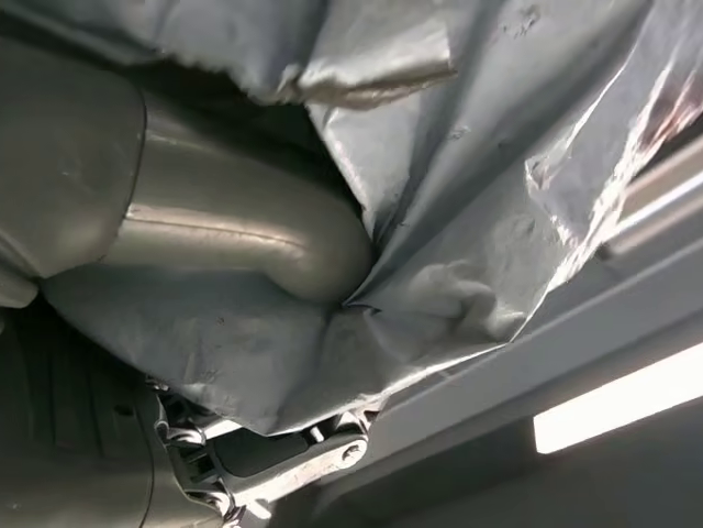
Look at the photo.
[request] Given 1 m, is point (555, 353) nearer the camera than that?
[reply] Nope.
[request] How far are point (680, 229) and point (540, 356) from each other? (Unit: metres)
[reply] About 1.02 m.
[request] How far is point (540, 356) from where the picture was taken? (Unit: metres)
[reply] About 2.95 m.
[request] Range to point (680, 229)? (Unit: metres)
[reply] About 2.55 m.
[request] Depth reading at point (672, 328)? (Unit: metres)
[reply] About 2.61 m.
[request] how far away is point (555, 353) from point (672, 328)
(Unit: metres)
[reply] About 0.61 m.
